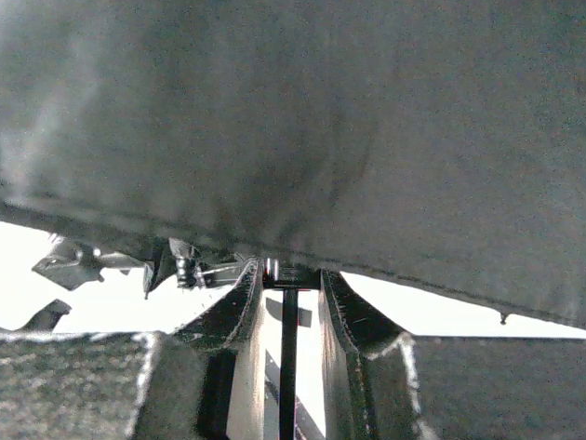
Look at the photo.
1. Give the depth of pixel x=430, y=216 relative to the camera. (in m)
It's roughly 0.116 m from the lens.
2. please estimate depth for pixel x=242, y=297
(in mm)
It's 100 mm away.
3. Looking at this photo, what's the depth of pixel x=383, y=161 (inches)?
About 4.4 in.
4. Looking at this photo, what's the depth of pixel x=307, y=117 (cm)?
Looks like 10.3 cm.
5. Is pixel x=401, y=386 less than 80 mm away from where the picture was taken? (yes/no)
yes
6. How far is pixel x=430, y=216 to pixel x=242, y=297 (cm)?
Close to 6.4 cm.
